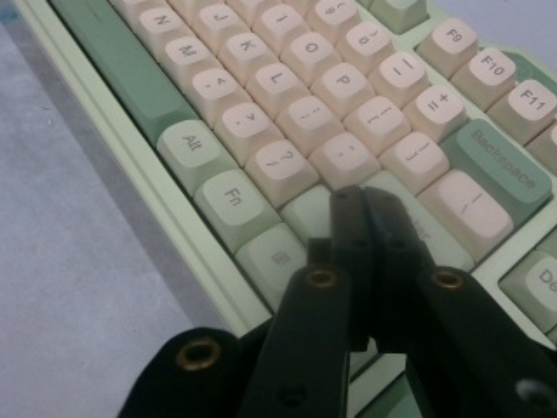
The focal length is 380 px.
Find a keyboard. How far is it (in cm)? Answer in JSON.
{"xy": [261, 101], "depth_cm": 13.1}
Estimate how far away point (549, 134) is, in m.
0.13
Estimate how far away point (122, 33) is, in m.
0.14
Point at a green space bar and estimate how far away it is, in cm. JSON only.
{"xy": [155, 103], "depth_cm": 12.4}
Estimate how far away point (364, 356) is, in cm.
9.4
